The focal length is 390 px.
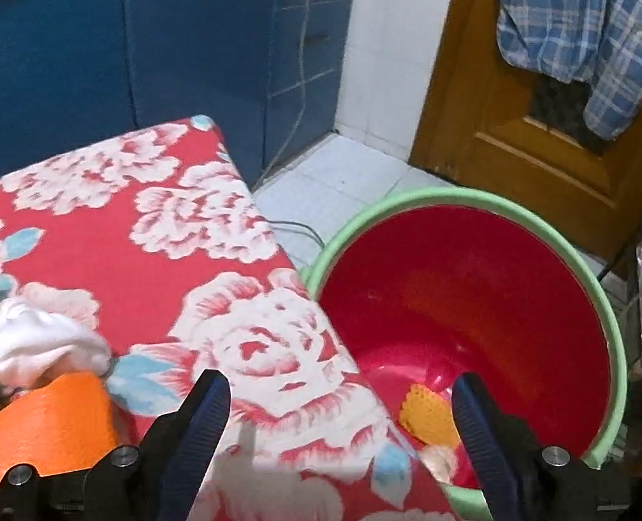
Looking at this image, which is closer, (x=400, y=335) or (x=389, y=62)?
(x=400, y=335)

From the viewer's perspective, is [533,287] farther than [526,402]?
No

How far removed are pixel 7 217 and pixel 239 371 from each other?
24.0 centimetres

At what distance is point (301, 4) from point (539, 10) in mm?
608

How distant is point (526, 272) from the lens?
0.32 m

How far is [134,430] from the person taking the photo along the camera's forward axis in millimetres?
158

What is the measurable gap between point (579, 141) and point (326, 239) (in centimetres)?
78.3

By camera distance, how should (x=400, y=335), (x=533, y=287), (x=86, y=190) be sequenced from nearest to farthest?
1. (x=86, y=190)
2. (x=533, y=287)
3. (x=400, y=335)

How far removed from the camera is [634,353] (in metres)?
0.49

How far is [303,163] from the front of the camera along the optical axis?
1.25m

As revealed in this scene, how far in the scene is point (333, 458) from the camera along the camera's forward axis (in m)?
0.16

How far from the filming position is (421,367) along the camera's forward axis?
1.548 feet

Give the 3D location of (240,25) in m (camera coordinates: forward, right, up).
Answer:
(0.726, -0.178, 0.505)

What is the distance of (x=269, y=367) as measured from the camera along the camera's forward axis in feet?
0.62

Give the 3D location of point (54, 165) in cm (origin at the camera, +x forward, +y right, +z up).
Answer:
(29.1, -24.3, 8.7)

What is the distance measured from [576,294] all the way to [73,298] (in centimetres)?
37.2

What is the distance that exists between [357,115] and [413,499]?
130.5cm

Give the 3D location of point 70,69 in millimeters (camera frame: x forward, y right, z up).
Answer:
(463, -389, 296)

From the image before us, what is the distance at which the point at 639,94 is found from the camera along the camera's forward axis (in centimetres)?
66.0

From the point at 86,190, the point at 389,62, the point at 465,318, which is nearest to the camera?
the point at 86,190

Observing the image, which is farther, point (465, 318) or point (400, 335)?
point (400, 335)

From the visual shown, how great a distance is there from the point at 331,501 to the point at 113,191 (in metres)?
0.26

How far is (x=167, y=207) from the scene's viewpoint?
26.2 cm
